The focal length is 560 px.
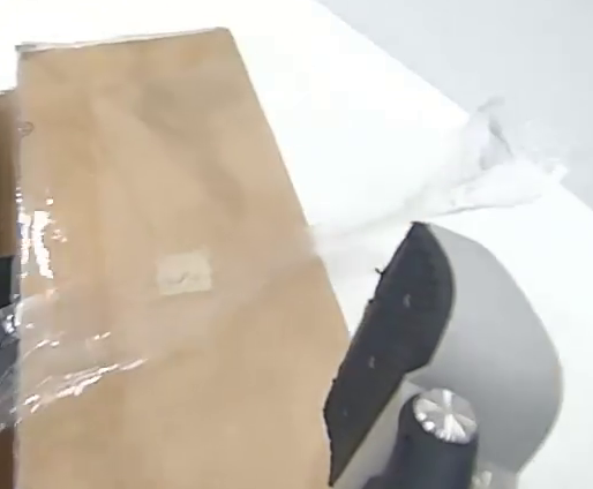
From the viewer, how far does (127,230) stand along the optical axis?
0.218 m

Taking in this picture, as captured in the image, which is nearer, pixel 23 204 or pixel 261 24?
pixel 23 204

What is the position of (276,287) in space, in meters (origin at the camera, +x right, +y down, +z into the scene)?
(-0.009, 0.017, 0.211)

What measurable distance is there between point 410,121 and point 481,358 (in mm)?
406

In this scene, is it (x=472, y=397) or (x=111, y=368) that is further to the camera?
(x=111, y=368)

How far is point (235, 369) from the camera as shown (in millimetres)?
191

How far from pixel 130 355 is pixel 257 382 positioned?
45mm

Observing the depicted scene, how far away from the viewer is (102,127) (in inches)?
9.89

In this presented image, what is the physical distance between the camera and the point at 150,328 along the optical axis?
19.5 centimetres

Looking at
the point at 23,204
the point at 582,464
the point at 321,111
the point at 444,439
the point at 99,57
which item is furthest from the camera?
the point at 321,111

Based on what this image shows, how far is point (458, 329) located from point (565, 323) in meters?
0.334

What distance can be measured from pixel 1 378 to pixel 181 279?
2.96 inches

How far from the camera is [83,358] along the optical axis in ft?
0.602

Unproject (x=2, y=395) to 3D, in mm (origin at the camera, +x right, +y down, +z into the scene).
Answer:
(-100, 54, 171)

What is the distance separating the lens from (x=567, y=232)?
1.403 feet

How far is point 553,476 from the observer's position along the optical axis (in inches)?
13.43

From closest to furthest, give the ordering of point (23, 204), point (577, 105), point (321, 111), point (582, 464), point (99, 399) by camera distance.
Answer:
point (99, 399) → point (23, 204) → point (582, 464) → point (321, 111) → point (577, 105)

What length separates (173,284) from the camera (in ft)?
0.677

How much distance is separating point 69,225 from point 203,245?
0.057 m

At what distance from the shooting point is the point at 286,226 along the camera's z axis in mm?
227

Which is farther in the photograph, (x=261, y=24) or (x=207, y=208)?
(x=261, y=24)

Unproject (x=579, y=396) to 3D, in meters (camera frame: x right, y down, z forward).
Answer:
(0.157, 0.088, 0.366)

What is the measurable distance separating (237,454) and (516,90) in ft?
4.508
